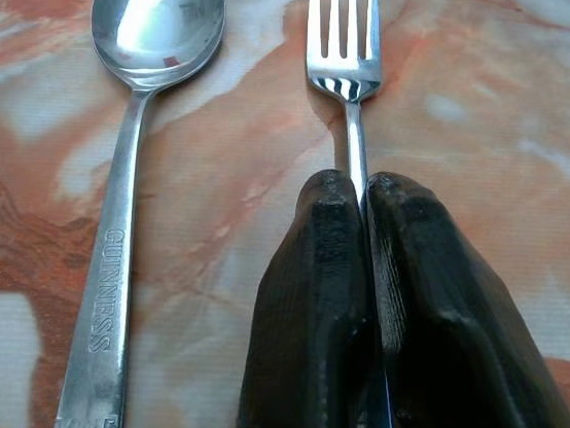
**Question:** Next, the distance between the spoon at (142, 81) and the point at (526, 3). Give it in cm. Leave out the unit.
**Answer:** 14.4

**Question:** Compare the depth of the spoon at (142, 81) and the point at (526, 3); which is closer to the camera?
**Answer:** spoon at (142, 81)

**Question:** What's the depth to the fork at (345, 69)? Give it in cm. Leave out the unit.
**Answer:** 13.3

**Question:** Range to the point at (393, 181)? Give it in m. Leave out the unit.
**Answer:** 0.097

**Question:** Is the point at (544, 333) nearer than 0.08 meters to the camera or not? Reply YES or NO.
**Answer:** NO

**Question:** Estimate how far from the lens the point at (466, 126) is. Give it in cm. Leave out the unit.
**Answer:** 12.6

